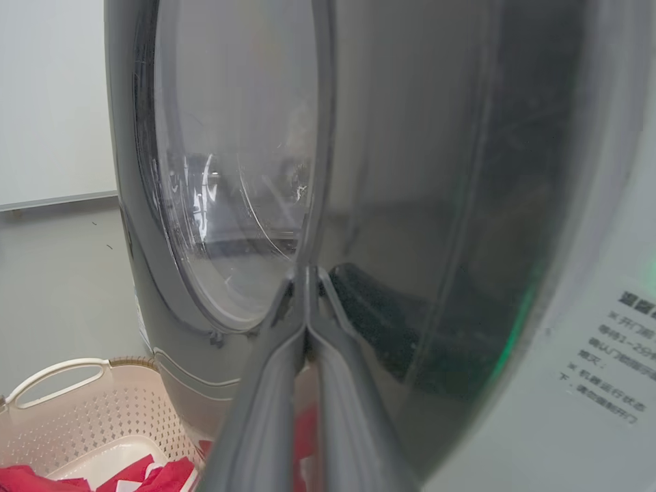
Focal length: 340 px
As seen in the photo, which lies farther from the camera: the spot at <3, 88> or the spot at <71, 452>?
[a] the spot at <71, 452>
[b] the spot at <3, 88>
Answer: [b] the spot at <3, 88>
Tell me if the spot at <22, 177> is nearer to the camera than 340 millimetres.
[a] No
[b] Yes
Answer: [a] No
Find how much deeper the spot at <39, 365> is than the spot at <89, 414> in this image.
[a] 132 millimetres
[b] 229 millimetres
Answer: [a] 132 millimetres
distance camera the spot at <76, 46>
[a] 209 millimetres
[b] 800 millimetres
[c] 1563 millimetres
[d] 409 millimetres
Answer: [b] 800 millimetres
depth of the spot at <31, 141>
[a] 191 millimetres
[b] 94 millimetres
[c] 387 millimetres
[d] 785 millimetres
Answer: [d] 785 millimetres
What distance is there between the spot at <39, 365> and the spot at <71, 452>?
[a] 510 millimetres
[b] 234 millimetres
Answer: [b] 234 millimetres
